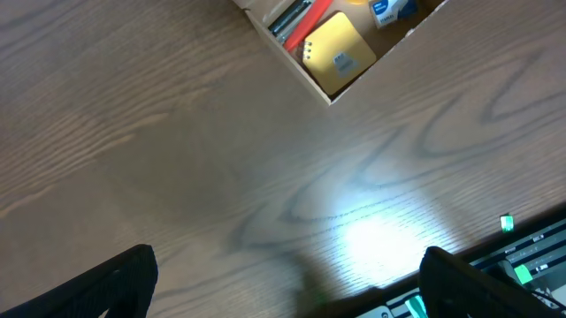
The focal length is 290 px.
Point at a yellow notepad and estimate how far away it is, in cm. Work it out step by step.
Pixel: (339, 56)
Edges: (316, 29), (354, 78)
Span in pixels = √((354 − 316)² + (78 − 29)²) = 62 px
Real span ≈ 8.1 cm
Distance from the camera = focal length × real span / span in pixels = 290 × 8.1 / 62 = 37.9 cm
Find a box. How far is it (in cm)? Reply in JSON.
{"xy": [384, 36], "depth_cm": 37.7}
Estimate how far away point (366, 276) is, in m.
0.42
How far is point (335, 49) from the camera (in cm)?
37.3
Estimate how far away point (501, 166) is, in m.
0.39
